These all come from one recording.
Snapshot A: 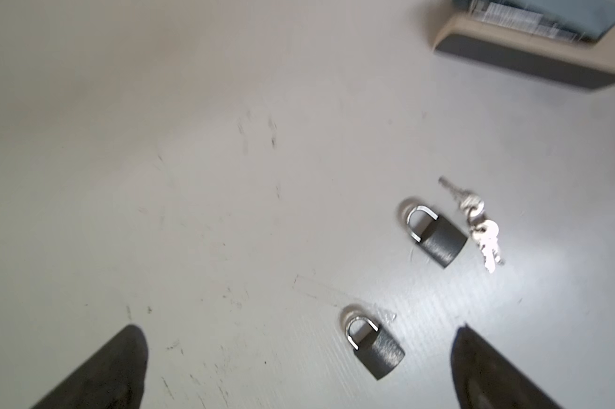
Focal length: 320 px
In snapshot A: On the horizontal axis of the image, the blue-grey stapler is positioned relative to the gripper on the right.
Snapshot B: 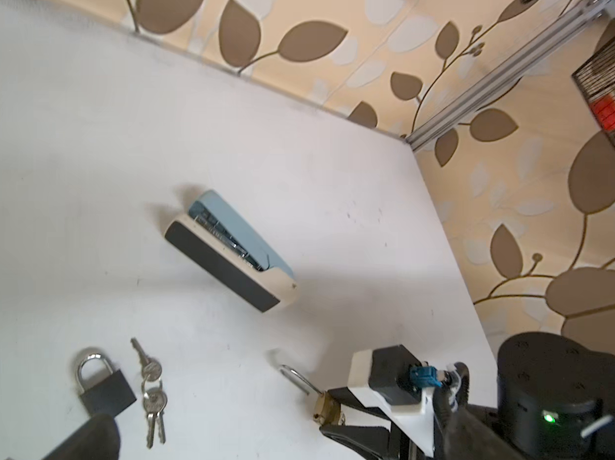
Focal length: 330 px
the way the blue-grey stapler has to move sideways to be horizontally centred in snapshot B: right.
